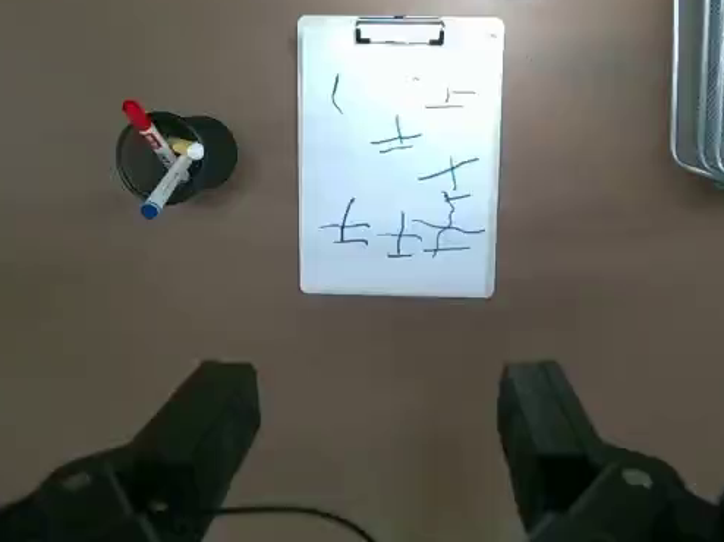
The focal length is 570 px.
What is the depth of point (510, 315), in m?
0.647
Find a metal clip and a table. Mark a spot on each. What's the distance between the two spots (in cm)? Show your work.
Metal clip: pixel (399, 32), depth ≈ 60.4 cm
Table: pixel (370, 344), depth ≈ 65.8 cm
Gap in the image plane ≈ 34.9 cm
Depth gap = 65.8 - 60.4 = 5.4 cm
Total distance = sqrt(gap in the image plane^2 + depth gap^2) = sqrt(34.9^2 + 5.4^2) = 35.3 cm
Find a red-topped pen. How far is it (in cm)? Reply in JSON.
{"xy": [148, 129], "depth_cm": 51.3}
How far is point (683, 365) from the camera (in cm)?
65.0
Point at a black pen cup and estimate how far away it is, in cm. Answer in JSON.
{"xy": [213, 153], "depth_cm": 56.9}
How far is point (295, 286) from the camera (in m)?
0.651
